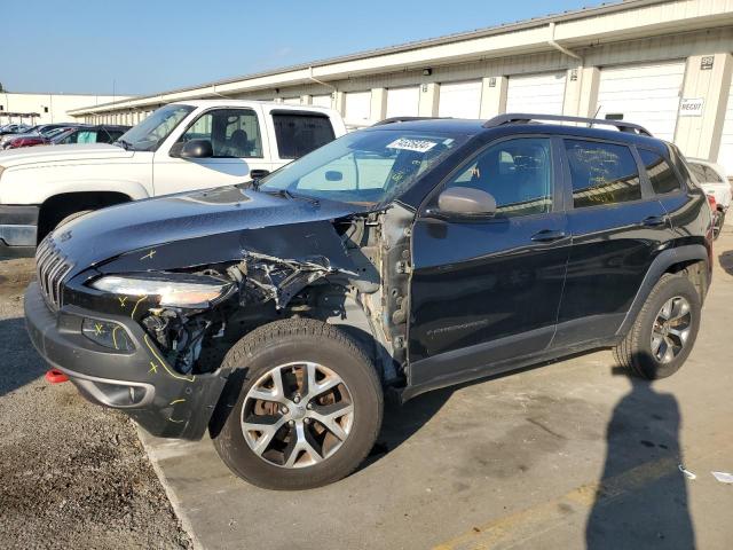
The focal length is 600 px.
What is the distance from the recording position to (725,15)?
11820 mm

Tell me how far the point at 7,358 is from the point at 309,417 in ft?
9.43

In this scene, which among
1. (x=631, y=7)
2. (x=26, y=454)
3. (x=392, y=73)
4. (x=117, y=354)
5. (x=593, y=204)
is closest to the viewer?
(x=117, y=354)

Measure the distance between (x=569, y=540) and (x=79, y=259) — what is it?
261cm

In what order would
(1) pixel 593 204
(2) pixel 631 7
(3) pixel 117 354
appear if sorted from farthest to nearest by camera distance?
(2) pixel 631 7
(1) pixel 593 204
(3) pixel 117 354

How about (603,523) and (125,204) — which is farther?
(125,204)

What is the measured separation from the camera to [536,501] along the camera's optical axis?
9.95ft

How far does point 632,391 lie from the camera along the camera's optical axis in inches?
177

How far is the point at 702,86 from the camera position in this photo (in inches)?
520

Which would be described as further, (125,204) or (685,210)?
(685,210)

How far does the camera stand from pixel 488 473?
3.27 m

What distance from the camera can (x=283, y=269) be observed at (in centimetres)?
295

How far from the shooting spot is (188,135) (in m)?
6.65

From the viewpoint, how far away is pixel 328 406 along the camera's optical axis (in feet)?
9.77

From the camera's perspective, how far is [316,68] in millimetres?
25781

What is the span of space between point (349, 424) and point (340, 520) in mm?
446

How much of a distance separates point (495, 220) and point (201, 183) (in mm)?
4124

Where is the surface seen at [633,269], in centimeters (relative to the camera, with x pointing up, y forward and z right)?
(4, 420, 186)

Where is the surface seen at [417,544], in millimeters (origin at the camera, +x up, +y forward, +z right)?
(-1192, 2664, 225)

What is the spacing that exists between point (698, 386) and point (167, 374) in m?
4.01

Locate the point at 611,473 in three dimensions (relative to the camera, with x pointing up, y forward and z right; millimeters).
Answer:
(-1098, 3330, 1351)

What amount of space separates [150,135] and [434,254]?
15.8 feet

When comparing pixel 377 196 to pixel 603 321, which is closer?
pixel 377 196
